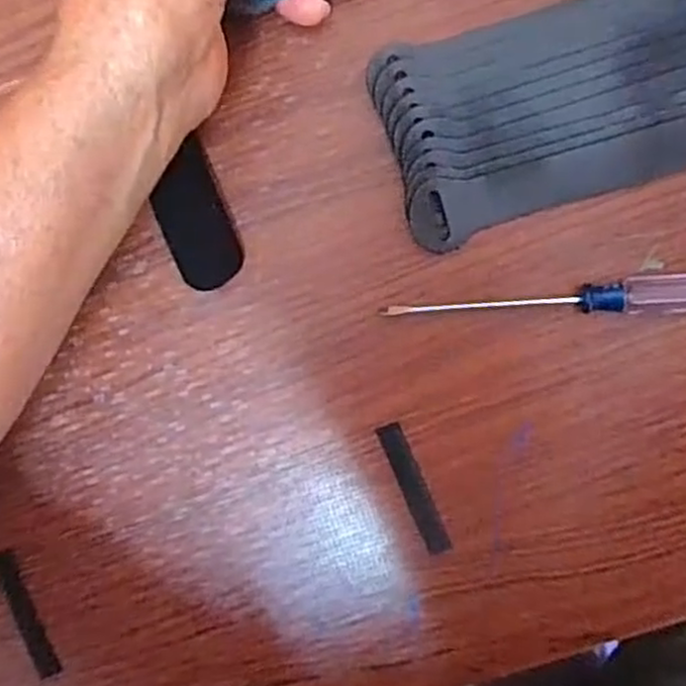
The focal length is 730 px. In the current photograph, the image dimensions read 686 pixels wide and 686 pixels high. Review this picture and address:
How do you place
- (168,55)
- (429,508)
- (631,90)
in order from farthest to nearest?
(429,508) → (631,90) → (168,55)

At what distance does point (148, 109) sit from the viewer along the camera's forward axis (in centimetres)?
21.9

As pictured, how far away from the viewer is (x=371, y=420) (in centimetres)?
29.2

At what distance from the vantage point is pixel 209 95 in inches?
9.45

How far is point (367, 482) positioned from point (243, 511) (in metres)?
0.051

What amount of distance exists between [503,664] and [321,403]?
127 mm

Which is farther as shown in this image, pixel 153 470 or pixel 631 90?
pixel 153 470

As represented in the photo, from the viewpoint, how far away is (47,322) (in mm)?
238

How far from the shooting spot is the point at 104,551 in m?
0.308

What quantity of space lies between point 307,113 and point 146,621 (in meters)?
0.216

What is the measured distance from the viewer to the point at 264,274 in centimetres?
29.2

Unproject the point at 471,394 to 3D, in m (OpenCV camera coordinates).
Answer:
(0.051, 0.020, 0.289)

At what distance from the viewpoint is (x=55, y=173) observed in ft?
0.696

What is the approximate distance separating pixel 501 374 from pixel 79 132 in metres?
0.175

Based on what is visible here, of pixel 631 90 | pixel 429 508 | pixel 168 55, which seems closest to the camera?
pixel 168 55

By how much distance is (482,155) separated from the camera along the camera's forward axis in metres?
0.271

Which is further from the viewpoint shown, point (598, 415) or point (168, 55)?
point (598, 415)

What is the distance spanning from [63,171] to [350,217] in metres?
0.113

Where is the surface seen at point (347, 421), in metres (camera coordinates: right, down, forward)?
(0.002, 0.031, 0.293)

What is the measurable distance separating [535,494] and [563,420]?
31mm

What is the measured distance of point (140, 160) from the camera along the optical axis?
229 millimetres

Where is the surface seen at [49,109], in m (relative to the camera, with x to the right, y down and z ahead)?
(-0.084, -0.067, 0.208)
